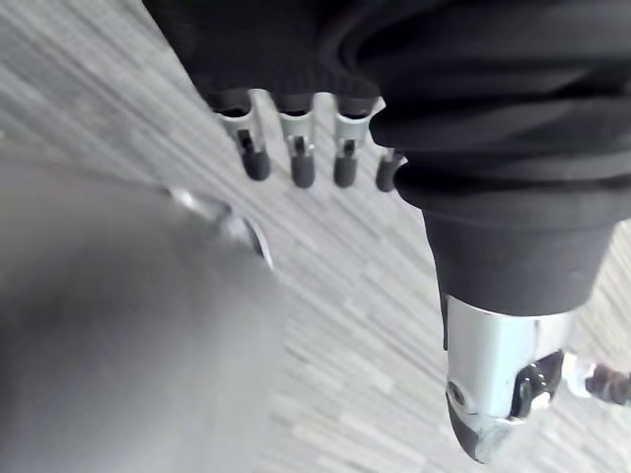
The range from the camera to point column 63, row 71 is 47.4 cm.
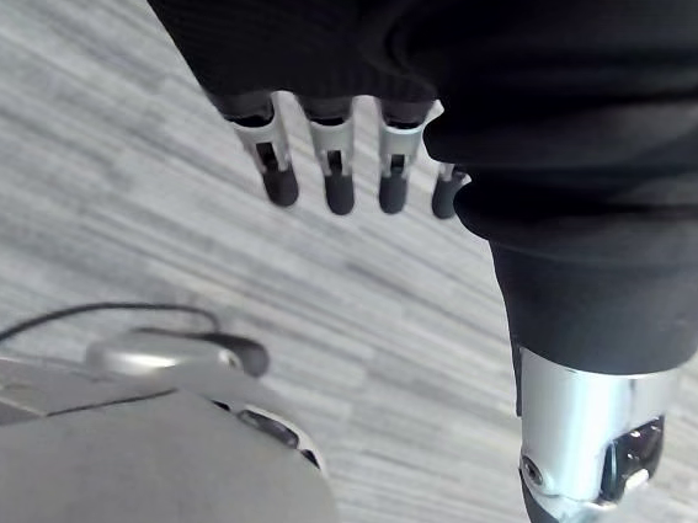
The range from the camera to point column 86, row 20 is 53.3 cm.
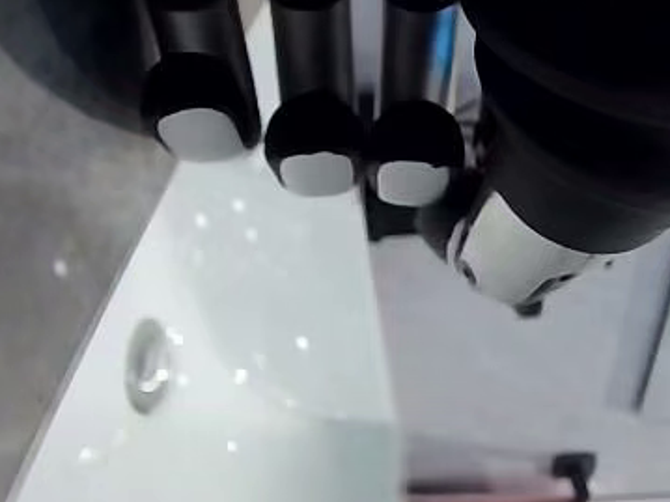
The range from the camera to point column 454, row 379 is 66.0 cm.
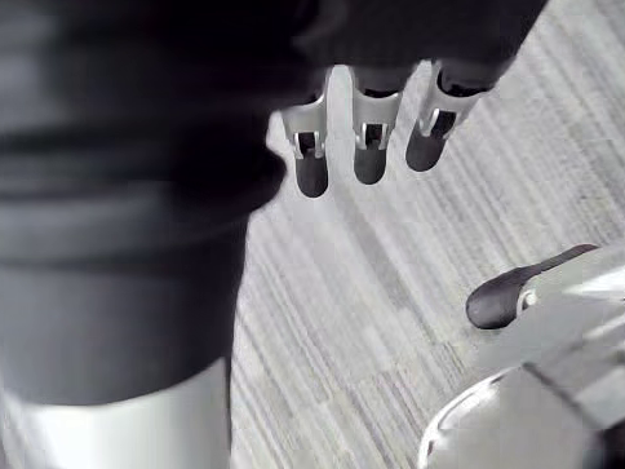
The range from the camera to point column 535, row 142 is 53.9 cm.
